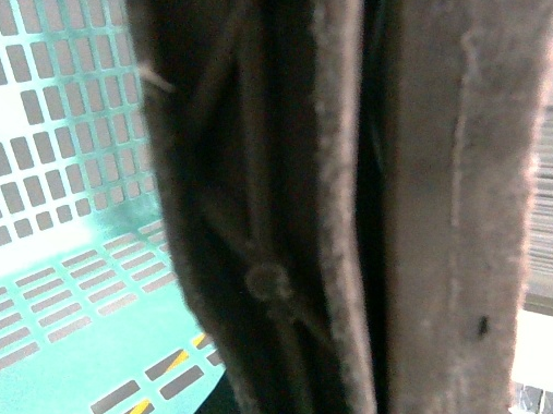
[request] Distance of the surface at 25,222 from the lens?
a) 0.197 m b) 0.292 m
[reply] b) 0.292 m
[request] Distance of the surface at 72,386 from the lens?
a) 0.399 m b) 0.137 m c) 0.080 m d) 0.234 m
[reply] d) 0.234 m
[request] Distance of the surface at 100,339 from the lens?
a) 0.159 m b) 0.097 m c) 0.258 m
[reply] c) 0.258 m
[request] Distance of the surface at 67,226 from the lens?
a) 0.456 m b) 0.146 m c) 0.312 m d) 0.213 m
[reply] c) 0.312 m
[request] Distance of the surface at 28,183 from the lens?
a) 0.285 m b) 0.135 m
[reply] a) 0.285 m
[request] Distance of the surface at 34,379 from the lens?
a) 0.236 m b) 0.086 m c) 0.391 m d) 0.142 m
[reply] a) 0.236 m
